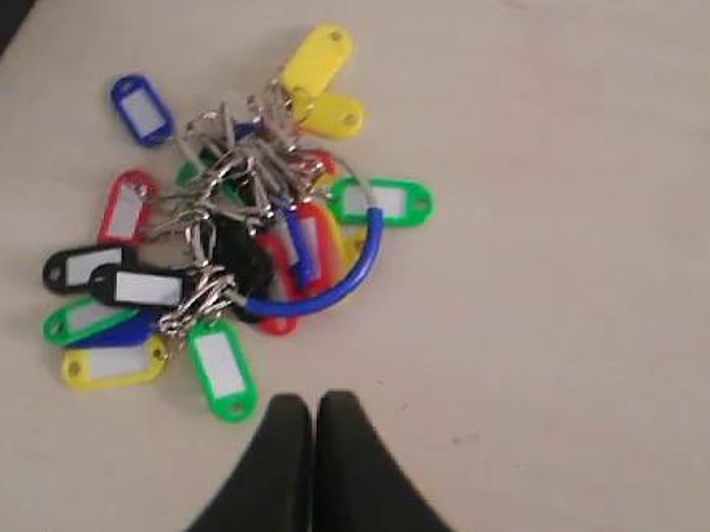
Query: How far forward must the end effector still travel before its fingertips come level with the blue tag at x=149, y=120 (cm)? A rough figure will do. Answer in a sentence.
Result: The axial distance from the jaws to the blue tag at x=149, y=120 is 30 cm.
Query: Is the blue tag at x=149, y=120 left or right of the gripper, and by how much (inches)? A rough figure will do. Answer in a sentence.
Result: Laterally, the blue tag at x=149, y=120 lies away from the gripper tips by 3 in to the left.
